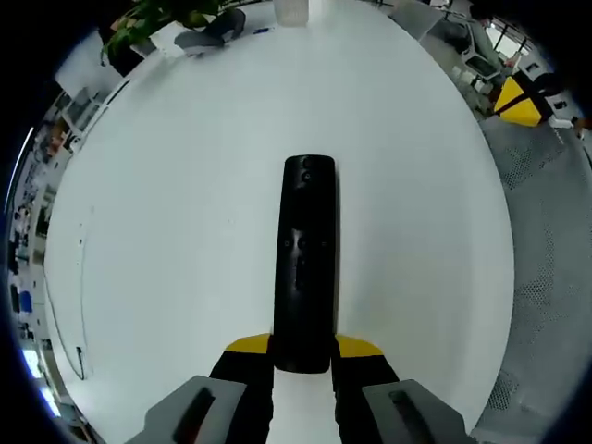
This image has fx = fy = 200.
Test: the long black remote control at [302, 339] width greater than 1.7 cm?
yes
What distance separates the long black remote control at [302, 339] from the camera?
about 10.3 cm
